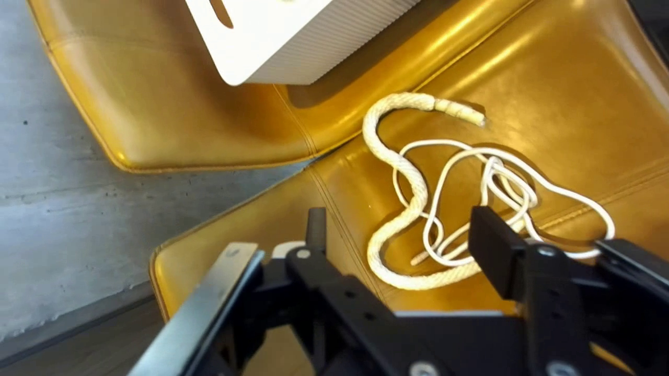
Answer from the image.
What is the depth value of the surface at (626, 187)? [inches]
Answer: 16.1 in.
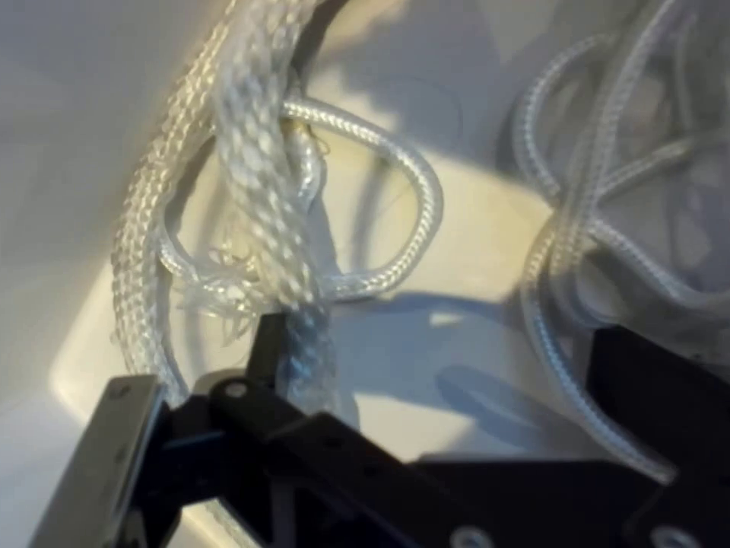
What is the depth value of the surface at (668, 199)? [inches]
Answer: 5.8 in.
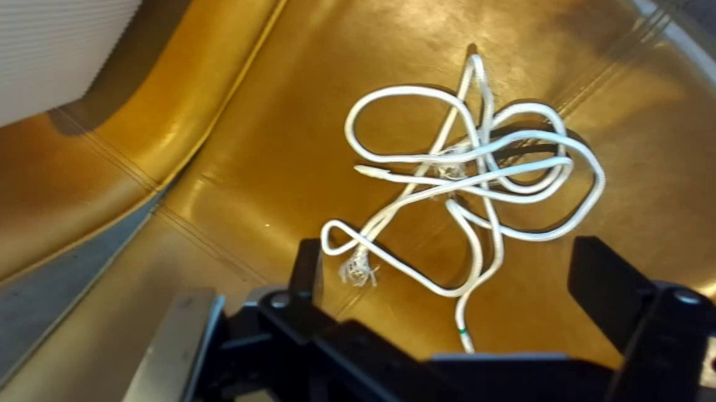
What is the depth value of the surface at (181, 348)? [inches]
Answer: 3.9 in.
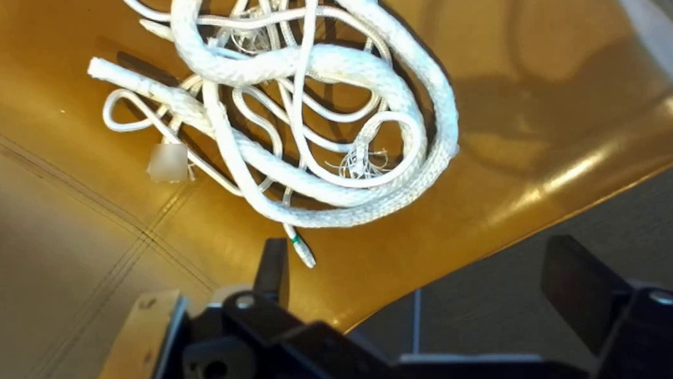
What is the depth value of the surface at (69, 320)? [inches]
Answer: 14.7 in.
